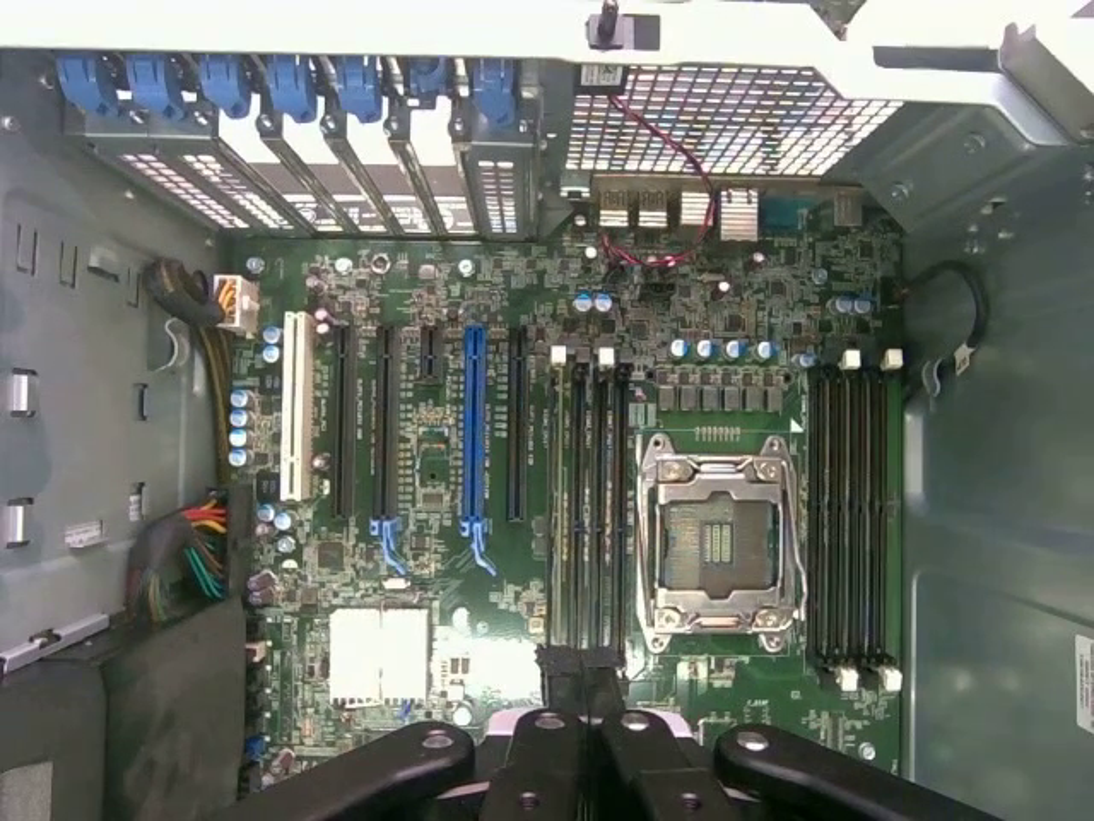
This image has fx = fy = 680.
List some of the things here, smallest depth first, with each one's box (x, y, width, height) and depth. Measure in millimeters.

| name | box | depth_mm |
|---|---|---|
| blue plastic clip | [56, 53, 65, 63] | 196 |
| blue plastic clip | [472, 58, 44, 69] | 197 |
| blue plastic clip | [125, 55, 61, 66] | 198 |
| blue plastic clip | [333, 56, 50, 67] | 198 |
| blue plastic clip | [200, 55, 51, 65] | 198 |
| blue plastic clip | [265, 55, 53, 68] | 199 |
| blue plastic clip | [407, 58, 44, 50] | 206 |
| blue plastic clip | [369, 518, 38, 58] | 306 |
| white PCI slot | [280, 311, 35, 190] | 308 |
| blue PCIe slot | [460, 325, 37, 250] | 311 |
| black PCIe slot | [419, 325, 24, 58] | 313 |
| black PCIe slot | [332, 325, 25, 193] | 314 |
| black PCIe slot | [373, 325, 25, 195] | 317 |
| black PCIe slot | [506, 328, 24, 194] | 321 |
| black memory slot | [586, 371, 24, 276] | 321 |
| green motherboard | [229, 204, 672, 574] | 322 |
| black memory slot | [568, 363, 20, 284] | 322 |
| black memory slot | [609, 364, 22, 291] | 322 |
| black memory slot | [807, 369, 20, 295] | 325 |

